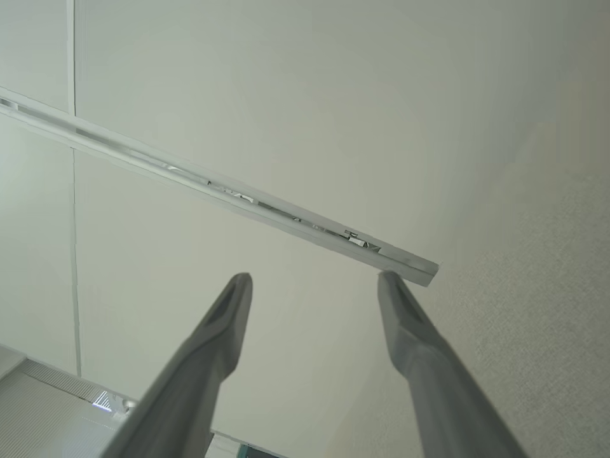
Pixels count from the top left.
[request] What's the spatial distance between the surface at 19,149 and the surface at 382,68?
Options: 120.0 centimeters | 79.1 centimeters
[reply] 79.1 centimeters
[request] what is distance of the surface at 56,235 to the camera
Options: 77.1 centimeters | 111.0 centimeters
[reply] 77.1 centimeters
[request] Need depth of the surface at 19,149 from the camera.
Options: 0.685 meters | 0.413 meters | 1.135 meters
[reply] 0.685 meters
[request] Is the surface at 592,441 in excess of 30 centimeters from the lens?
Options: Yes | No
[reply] No
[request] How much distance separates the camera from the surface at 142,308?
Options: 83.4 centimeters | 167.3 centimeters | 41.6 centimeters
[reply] 83.4 centimeters
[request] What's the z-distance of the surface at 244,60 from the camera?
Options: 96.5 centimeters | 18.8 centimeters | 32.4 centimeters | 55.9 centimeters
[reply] 55.9 centimeters
